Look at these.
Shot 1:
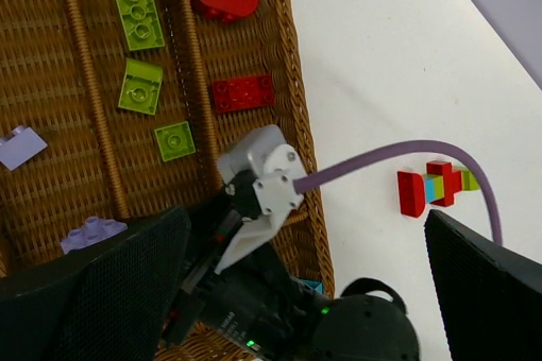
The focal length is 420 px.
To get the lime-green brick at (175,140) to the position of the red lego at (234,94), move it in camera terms 5 cm right, 5 cm up and 3 cm forward.
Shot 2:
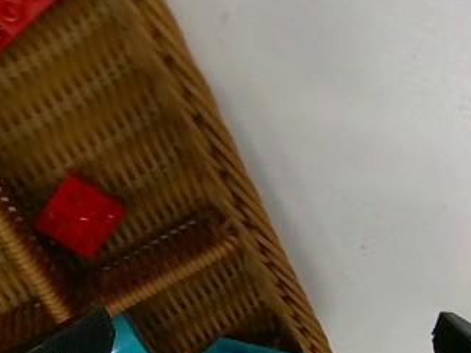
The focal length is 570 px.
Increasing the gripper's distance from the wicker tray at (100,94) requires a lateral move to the right.
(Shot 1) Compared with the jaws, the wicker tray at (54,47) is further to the left in the image.
